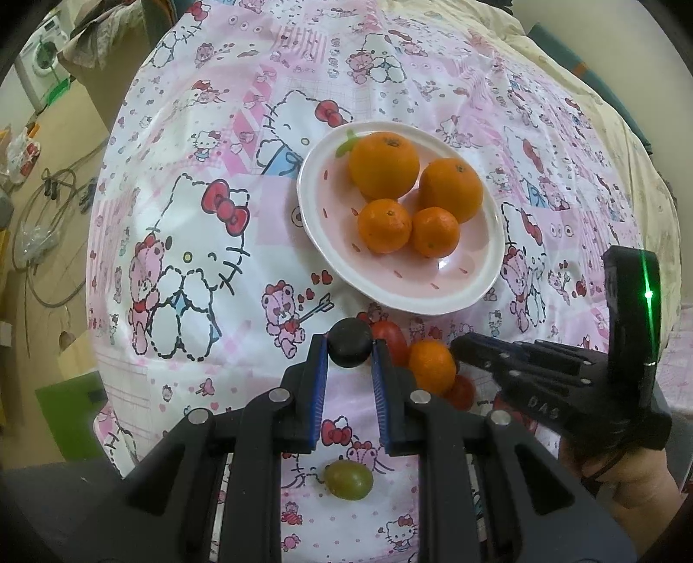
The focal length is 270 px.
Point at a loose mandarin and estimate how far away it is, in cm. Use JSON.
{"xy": [431, 366], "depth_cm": 16.8}
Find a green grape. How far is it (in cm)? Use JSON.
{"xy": [349, 480], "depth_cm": 13.3}
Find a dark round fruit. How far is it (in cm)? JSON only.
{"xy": [350, 347], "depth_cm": 11.4}
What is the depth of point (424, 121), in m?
0.28
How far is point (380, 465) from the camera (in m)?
0.16
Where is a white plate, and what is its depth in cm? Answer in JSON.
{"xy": [468, 282], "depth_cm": 21.4}
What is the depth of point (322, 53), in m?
0.28
